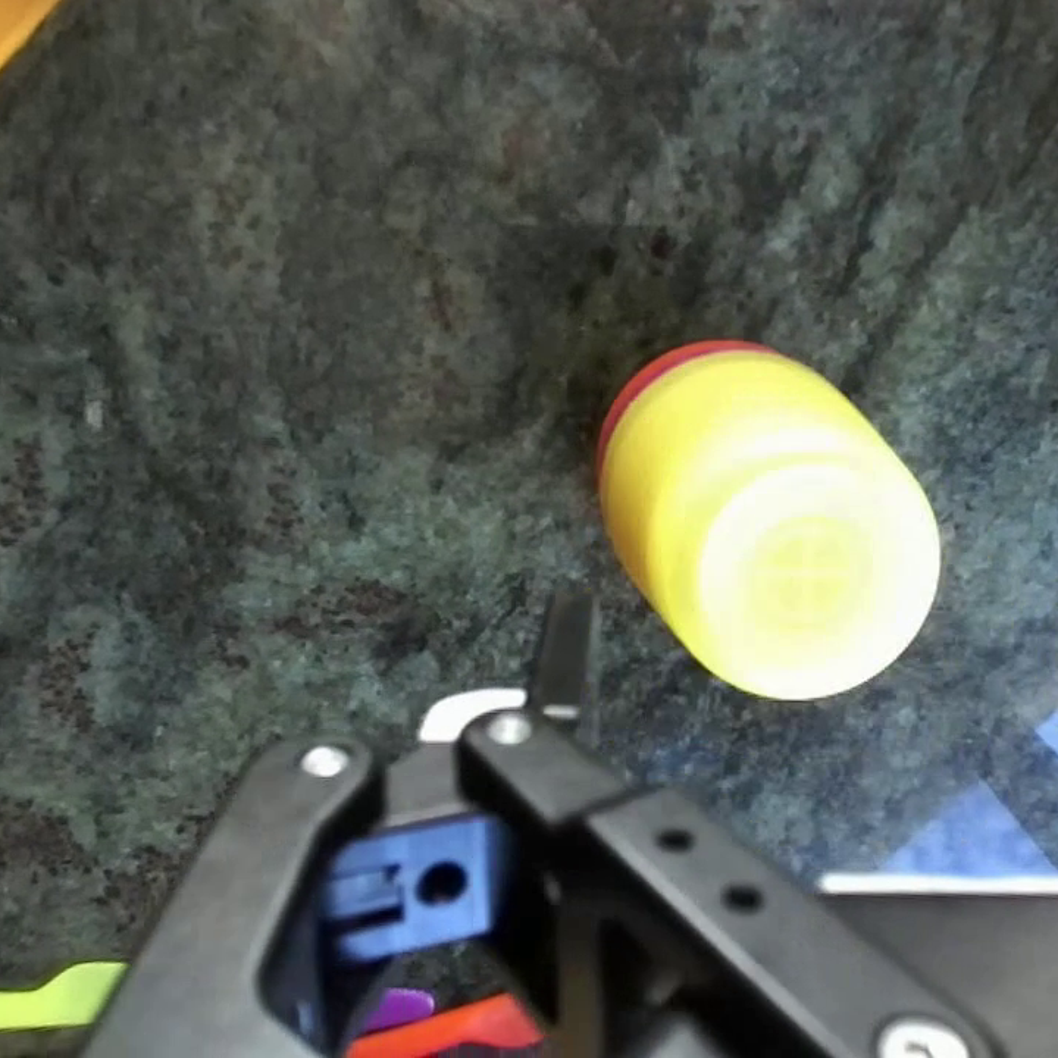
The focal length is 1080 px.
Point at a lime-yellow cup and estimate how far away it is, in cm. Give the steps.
Location: (772, 526)
Edges: (655, 608), (873, 429)
Size in pixels = √((873 - 655)² + (608 - 429)²) = 282 px
Physical size ≈ 5.9 cm
Depth = focal length × physical size / size in pixels = 1080 × 5.9 / 282 = 22.6 cm
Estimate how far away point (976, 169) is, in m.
0.318
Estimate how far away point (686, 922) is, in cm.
8.3
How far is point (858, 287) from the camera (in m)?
0.323
